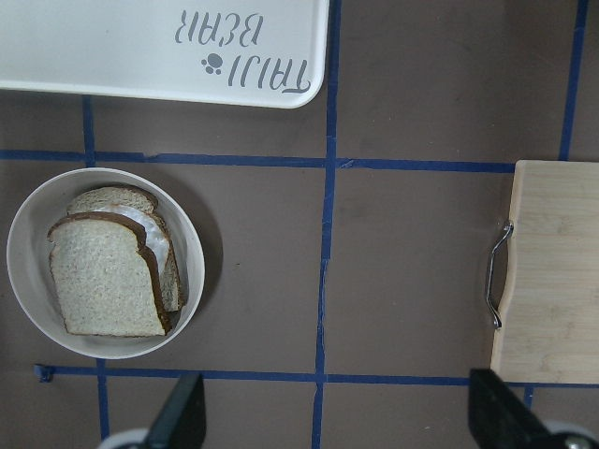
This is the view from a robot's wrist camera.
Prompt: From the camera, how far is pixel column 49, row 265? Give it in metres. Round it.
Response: 0.46

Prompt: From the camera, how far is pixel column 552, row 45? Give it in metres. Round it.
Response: 0.42

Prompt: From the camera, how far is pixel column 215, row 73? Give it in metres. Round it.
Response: 0.42

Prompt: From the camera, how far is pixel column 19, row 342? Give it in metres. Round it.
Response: 0.48

